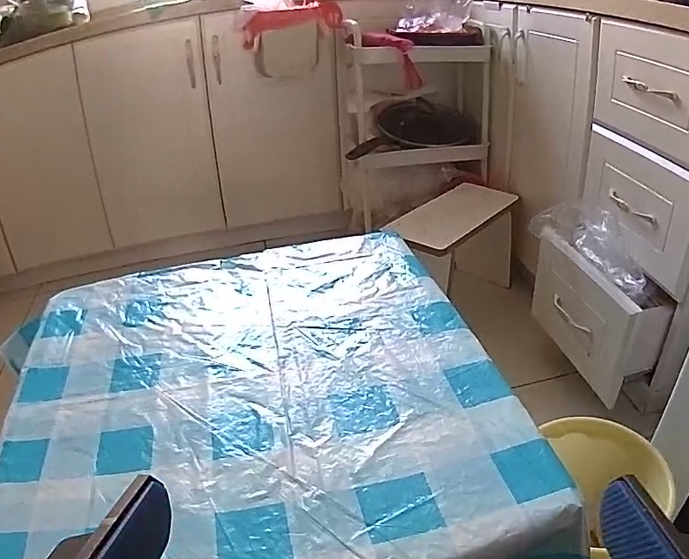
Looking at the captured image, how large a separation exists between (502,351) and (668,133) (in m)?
0.623

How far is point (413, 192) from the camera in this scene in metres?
1.466

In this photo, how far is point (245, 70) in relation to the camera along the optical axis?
1.425 m

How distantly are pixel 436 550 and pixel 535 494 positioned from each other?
0.089 metres

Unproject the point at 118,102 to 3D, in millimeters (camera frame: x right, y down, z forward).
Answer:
(-648, -517, 1390)

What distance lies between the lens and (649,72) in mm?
758

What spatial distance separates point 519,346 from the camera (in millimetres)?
1187

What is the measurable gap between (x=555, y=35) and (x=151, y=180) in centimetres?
117.1

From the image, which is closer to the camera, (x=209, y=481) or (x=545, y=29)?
(x=209, y=481)

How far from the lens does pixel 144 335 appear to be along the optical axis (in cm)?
59.0

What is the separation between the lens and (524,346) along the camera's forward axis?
3.890 feet

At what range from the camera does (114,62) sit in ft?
4.371

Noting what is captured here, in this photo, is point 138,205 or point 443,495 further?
point 138,205

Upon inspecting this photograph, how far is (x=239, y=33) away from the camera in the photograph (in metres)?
1.369

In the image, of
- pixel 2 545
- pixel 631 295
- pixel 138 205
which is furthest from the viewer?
pixel 138 205

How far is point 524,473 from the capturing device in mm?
380

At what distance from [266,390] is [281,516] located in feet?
0.494

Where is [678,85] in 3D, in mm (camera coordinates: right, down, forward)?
(519, -322, 693)

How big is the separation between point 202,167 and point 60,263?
1.878 ft

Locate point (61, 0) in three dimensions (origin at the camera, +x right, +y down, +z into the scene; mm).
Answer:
(-825, -822, 1246)

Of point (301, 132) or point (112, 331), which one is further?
point (301, 132)

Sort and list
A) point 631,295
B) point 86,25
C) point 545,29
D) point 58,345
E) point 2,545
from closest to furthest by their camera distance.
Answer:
point 2,545
point 58,345
point 631,295
point 545,29
point 86,25

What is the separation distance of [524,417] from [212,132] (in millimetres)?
1316
